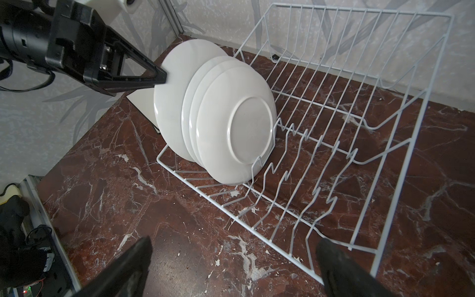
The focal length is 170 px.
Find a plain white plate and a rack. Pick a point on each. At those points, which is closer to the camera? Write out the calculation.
Plain white plate: pixel (192, 53), depth ≈ 26.1 cm
Rack: pixel (353, 62), depth ≈ 41.0 cm
Compare the depths: 26.1 < 41.0
Closer to the camera: plain white plate
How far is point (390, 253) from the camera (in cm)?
26.2
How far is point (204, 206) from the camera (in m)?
0.36
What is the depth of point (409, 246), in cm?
26.1
